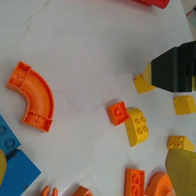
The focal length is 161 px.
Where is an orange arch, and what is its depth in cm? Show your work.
Pixel: (33, 96)
Endpoints: (17, 64), (48, 131)
Size in the image = √((48 - 17)² + (131 - 64)²) = 74 px
Real size ≈ 8.4 cm
Distance from the camera = focal length × real size / size in the image = 161 × 8.4 / 74 = 18.3 cm
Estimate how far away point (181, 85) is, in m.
0.208
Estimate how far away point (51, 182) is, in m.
0.192
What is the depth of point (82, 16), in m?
0.278
